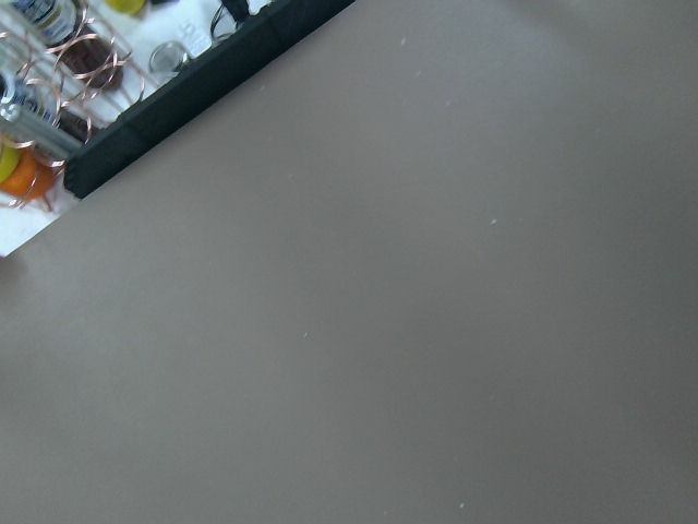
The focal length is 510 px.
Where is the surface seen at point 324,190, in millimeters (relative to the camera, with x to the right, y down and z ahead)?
(-26, -76, 517)

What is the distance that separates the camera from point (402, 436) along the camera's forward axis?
459mm

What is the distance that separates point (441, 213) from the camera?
49.3 centimetres

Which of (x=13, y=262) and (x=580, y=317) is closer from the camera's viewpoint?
(x=580, y=317)

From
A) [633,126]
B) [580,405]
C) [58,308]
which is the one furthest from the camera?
[58,308]

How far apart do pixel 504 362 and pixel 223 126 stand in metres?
0.377

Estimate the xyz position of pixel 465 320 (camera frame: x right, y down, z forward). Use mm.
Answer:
(107, 51, 470)

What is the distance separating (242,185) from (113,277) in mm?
169

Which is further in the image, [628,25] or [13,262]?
[13,262]

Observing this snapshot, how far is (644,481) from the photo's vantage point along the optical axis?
42.1 centimetres

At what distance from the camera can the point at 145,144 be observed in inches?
21.75

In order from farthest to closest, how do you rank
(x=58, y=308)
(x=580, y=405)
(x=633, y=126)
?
(x=58, y=308), (x=633, y=126), (x=580, y=405)

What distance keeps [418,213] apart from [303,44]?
23.0 cm

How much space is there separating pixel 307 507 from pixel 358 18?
19.56 inches

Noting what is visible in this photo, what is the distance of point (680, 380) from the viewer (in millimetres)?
431

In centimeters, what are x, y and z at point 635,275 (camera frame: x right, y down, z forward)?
(25.6, 1.0, 45.4)

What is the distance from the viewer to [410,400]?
46.4 centimetres

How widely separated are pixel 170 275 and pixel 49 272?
0.144 m

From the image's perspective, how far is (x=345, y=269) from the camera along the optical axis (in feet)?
1.634

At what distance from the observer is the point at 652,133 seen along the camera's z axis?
0.475 m

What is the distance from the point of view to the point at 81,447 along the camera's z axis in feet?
1.666

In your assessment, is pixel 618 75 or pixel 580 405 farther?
pixel 618 75

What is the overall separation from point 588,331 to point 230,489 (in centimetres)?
35.8
